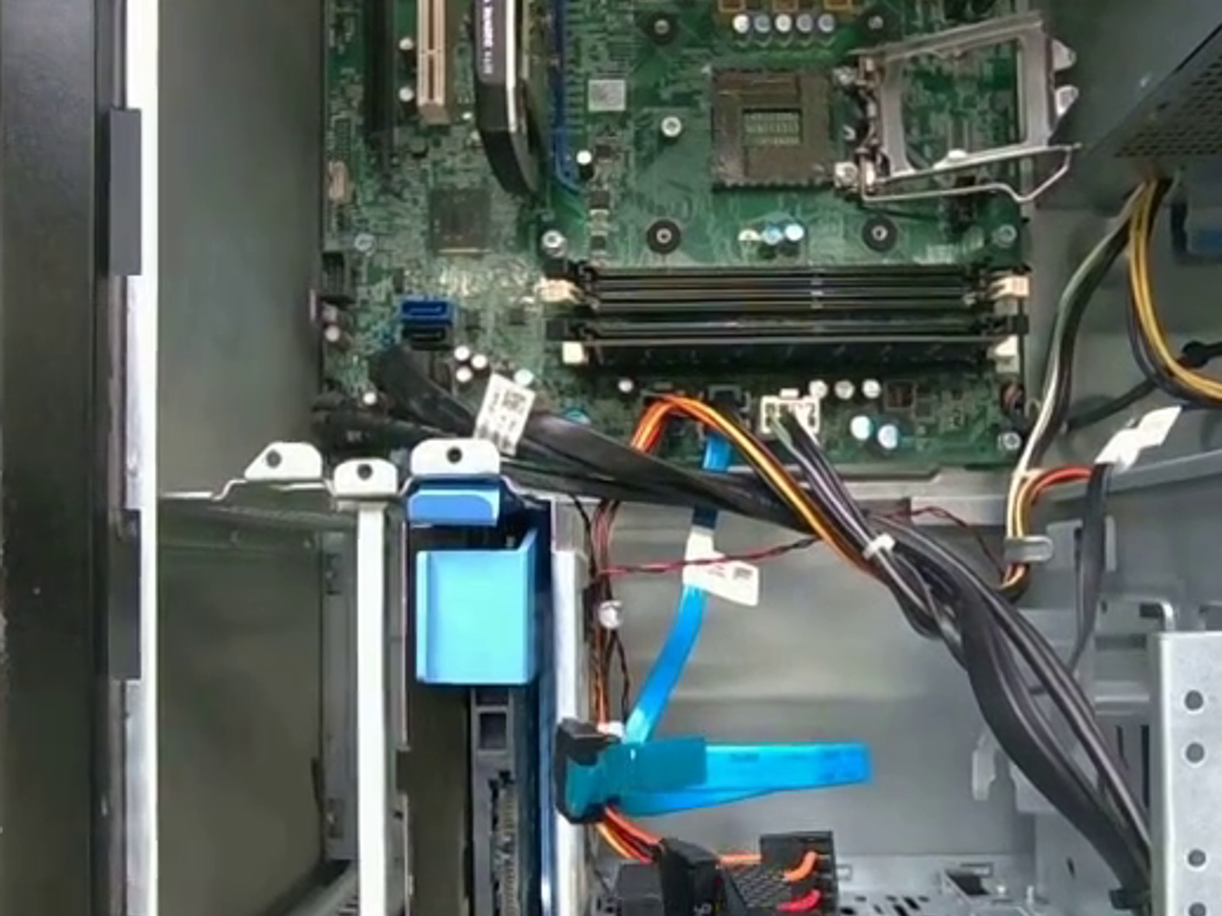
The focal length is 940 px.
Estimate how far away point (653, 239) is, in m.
0.324
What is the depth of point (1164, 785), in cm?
17.7
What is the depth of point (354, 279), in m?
0.325
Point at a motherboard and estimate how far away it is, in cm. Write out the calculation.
Location: (589, 208)
Opposite edges: (326, 223), (1023, 223)
Span in pixels = 1023 - 326 = 697 px
Actual span ~ 24.3 cm
Depth = focal length * actual span / span in pixels = 940 * 24.3 / 697 = 32.8 cm
